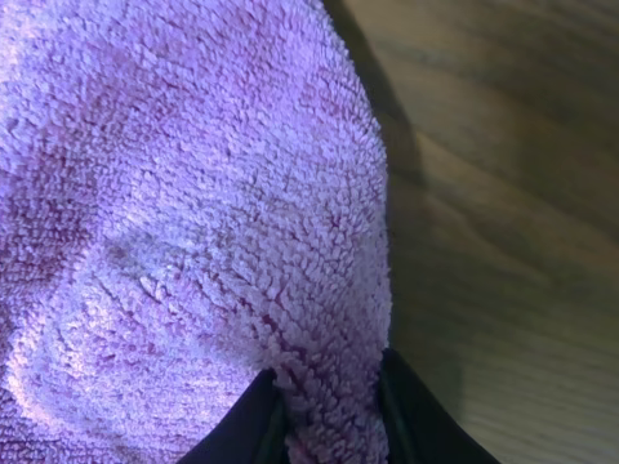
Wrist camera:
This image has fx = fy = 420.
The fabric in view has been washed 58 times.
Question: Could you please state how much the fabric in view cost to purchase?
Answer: The price of the fabric cannot be determined from the photo.

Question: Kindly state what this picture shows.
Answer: The picture shows a soft purple cloth on a wood-grained surface, with two dark gripper fingers positioned around part of it.

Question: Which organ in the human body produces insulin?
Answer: The pancreas

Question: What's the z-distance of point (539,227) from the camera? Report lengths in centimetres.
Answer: Around 12.9 cm

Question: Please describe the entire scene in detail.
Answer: A fluffy purple textile with a looped, towel-like texture fills the left and centre of the view. It rests on a brown surface with a wood-grain pattern, which is visible on the right. Two dark gripper fingers reach in from the bottom edge, on either side of a narrow portion of the fabric.

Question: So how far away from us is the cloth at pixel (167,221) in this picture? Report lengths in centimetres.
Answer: Around 12.4 cm

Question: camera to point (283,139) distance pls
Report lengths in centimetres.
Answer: Around 11.9 cm

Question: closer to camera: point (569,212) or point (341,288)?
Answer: Point (341,288)

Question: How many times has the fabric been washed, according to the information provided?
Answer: 58 times

